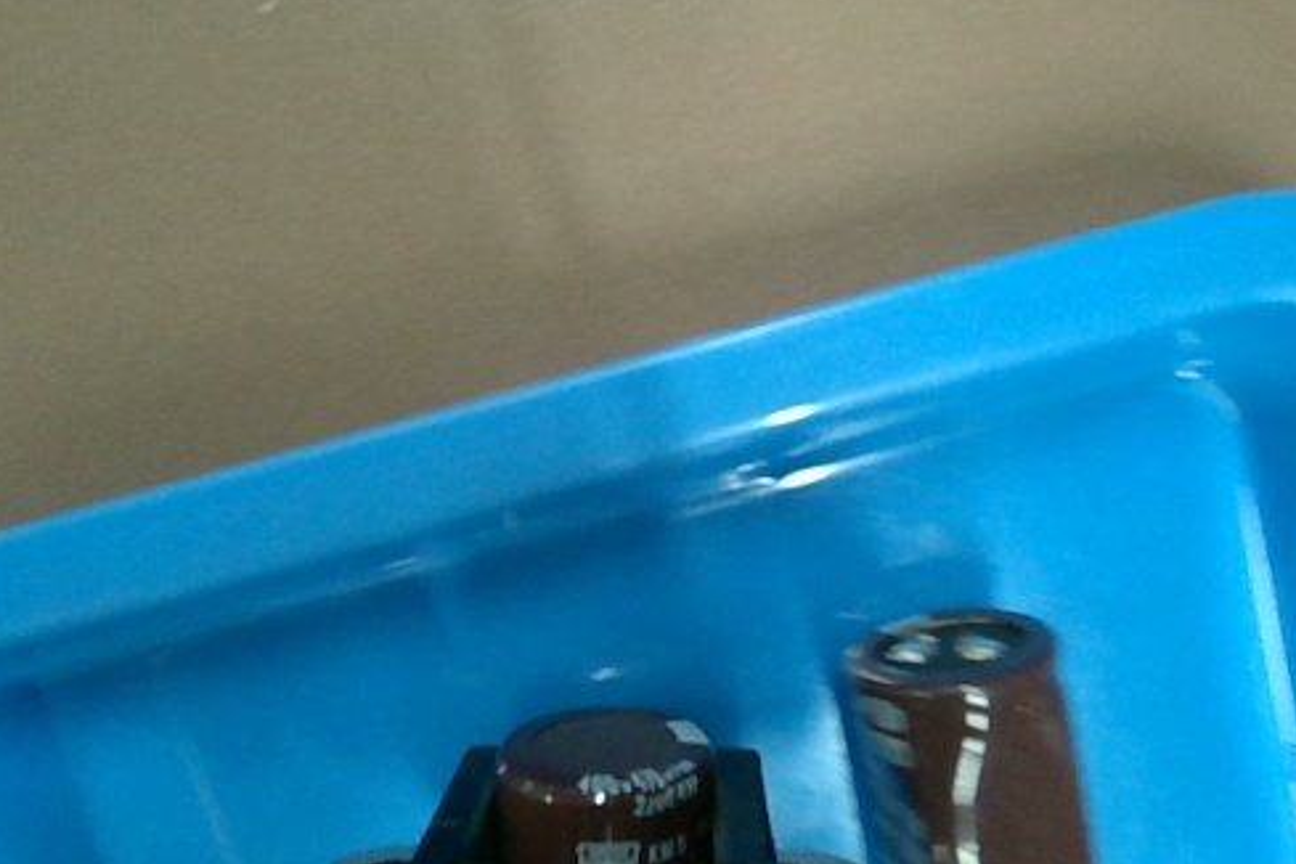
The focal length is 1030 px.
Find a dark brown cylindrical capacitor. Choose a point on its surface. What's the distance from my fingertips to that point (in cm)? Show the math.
Where the fingertips would meet: pixel (609, 845), depth ≈ 16.4 cm
Dark brown cylindrical capacitor: pixel (958, 690), depth ≈ 13.6 cm
Forward = object depth − fingertip depth = 13.6 − 16.4 = -2.8 cm
Right of the fingertips ≈ 4.8 cm
Down from the fingertips ≈ -3.1 cm
Distance = √(forward² + right² + down²) = √((-2.8)² + 4.8² + (-3.1)²) = 6.4 cm
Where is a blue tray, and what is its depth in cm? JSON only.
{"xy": [1204, 438], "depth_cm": 15.9}
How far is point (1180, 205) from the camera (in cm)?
15.6
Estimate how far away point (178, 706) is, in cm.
15.8
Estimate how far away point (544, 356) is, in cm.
15.6
